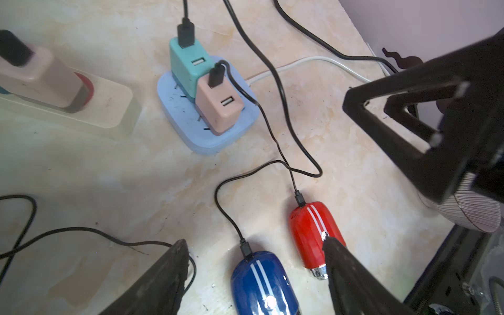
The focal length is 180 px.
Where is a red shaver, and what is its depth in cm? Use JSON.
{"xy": [314, 232], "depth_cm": 19.0}
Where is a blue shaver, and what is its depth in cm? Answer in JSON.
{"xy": [253, 286], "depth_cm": 15.7}
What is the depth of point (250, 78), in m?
0.263
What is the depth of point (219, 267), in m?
0.181
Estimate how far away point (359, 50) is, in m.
0.381
